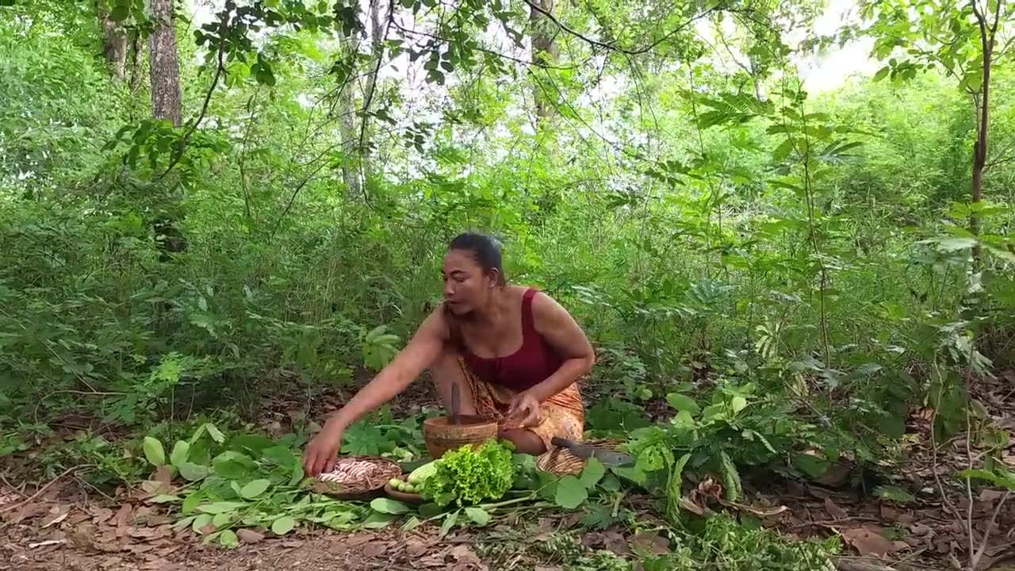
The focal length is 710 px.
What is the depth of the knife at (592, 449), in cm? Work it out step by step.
Edges: (551, 442), (633, 462)
Real span across the view: about 30.5 cm
Apparent span = sqrt((633 - 551)^2 + (462 - 442)^2) = 84 px
Distance from the camera = focal length * real span / apparent span = 710 * 30.5 / 84 = 257.8 cm
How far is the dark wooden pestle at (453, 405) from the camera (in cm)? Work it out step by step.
Edges: (456, 382), (453, 424)
Real span across the view: about 16.1 cm
Apparent span = sqrt((456 - 453)^2 + (424 - 382)^2) = 42 px
Distance from the camera = focal length * real span / apparent span = 710 * 16.1 / 42 = 272.2 cm
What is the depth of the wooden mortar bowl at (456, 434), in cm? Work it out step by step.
Edges: (424, 441), (497, 422)
Real span across the view: about 27.1 cm
Apparent span = sqrt((497 - 424)^2 + (441 - 422)^2) = 75 px
Distance from the camera = focal length * real span / apparent span = 710 * 27.1 / 75 = 256.5 cm
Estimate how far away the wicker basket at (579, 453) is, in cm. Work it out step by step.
Edges: (547, 451), (631, 462)
Real span across the view: about 30.6 cm
Apparent span = sqrt((631 - 547)^2 + (462 - 451)^2) = 85 px
Distance from the camera = focal length * real span / apparent span = 710 * 30.6 / 85 = 255.6 cm
